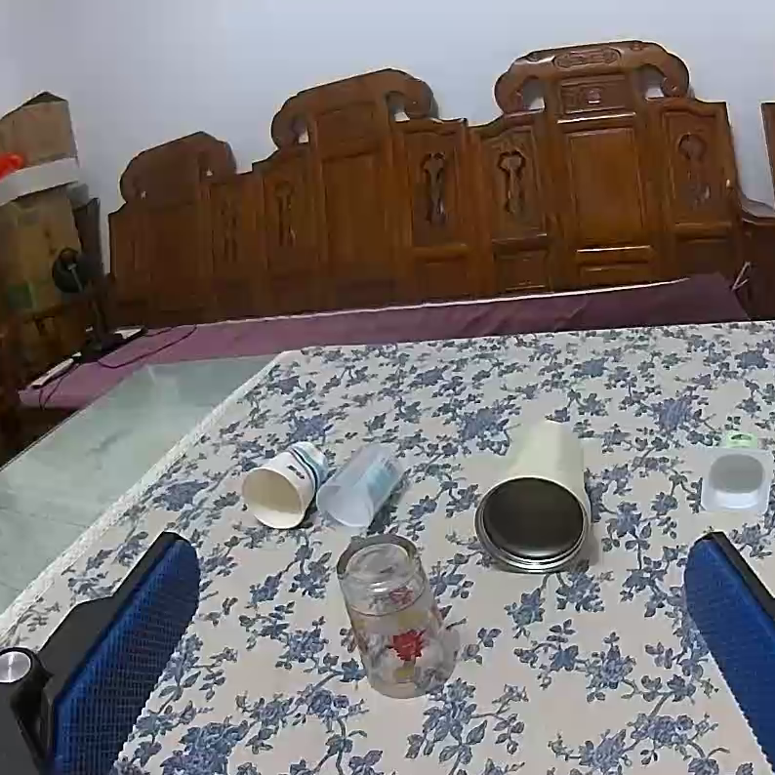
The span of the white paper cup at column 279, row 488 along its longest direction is 0.098 m.
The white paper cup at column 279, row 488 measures 0.063 m across.
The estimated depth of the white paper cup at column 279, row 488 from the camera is 0.573 m.
